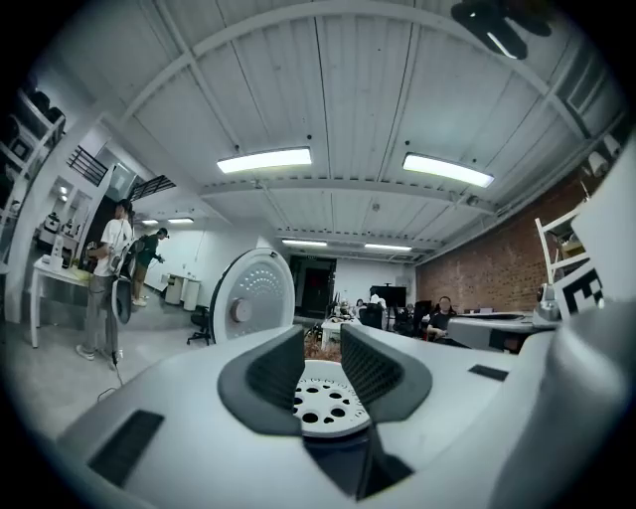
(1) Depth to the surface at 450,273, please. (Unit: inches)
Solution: About 126.1 inches.
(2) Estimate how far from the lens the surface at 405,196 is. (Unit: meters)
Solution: I'd say 2.055 meters.
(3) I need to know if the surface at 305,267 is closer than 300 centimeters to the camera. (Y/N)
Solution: N
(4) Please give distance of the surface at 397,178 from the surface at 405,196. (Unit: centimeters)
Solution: Straight line: 30.0 centimeters.
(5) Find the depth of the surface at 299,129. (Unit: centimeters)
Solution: 145.0 centimeters or so.
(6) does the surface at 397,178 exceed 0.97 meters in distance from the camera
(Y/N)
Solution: Y
